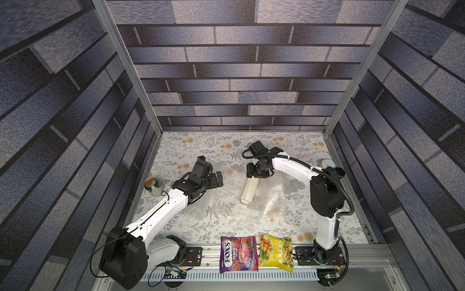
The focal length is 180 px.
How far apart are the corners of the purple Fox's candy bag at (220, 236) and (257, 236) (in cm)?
16.5
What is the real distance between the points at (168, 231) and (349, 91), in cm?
121.6
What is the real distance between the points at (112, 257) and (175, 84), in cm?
84.9
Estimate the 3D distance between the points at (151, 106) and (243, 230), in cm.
90.9
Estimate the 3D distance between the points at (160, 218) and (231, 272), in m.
0.446
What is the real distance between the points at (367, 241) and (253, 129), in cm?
86.1
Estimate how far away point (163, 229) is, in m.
0.830
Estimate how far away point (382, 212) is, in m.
0.807
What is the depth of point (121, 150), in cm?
86.3
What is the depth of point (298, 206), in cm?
90.1
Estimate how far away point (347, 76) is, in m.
0.968
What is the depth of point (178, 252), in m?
0.648
